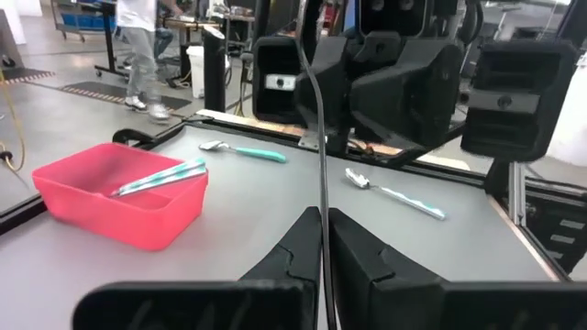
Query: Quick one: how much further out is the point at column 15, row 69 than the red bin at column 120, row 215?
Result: approx. 345 centimeters
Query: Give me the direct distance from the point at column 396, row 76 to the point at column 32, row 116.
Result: approx. 358 centimeters
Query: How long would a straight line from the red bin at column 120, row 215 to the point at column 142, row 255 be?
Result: approx. 5 centimeters
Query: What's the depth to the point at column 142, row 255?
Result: approx. 36 centimeters
